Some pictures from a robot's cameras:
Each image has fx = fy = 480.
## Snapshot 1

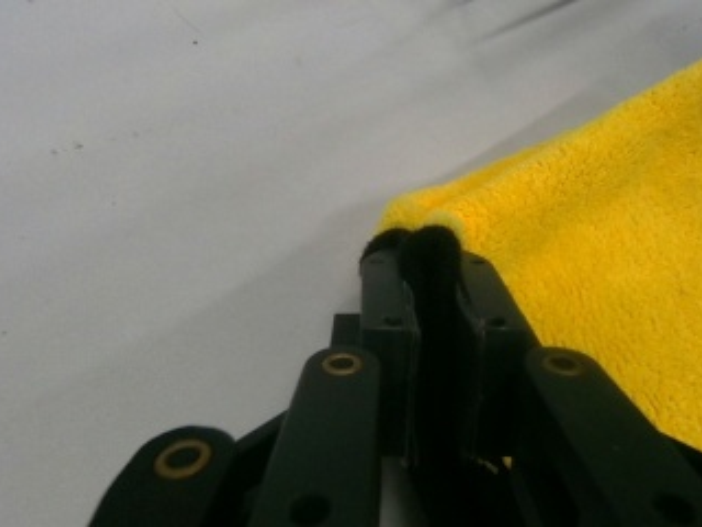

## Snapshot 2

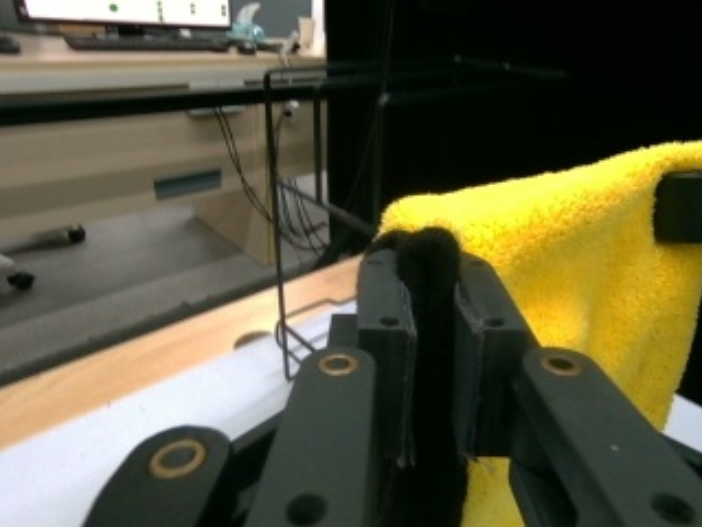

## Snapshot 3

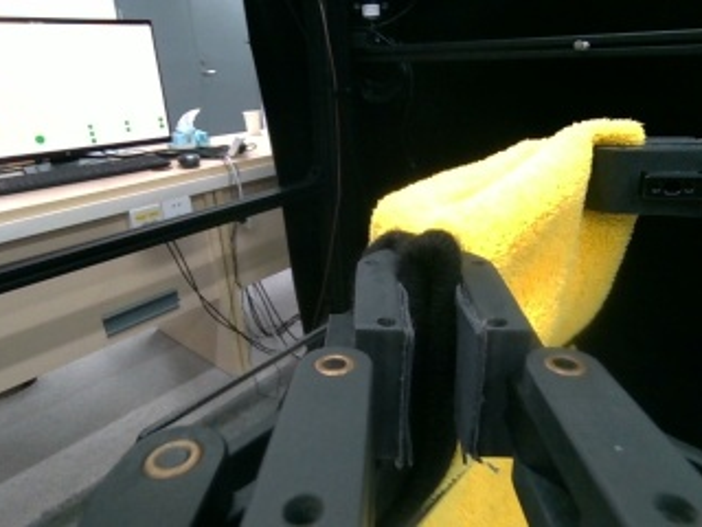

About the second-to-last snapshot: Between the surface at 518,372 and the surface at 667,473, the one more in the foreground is the surface at 667,473.
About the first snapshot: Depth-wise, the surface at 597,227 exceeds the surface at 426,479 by 5 centimeters.
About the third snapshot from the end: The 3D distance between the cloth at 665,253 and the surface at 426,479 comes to 10 centimeters.
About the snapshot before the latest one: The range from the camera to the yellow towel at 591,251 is 15 centimeters.
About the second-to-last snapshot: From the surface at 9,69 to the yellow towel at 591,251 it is 131 centimeters.
